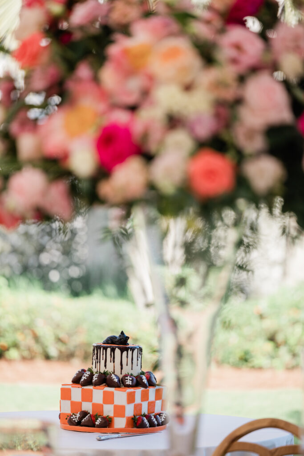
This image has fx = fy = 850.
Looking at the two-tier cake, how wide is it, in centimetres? 26.5 centimeters
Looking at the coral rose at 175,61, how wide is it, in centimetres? 6.6 centimeters
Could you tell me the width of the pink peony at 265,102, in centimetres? 7.1 centimeters
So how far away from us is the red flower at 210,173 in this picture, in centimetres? 108.7 centimeters
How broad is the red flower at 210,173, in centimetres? 6.4 centimeters
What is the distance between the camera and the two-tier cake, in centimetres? 237.9 centimeters
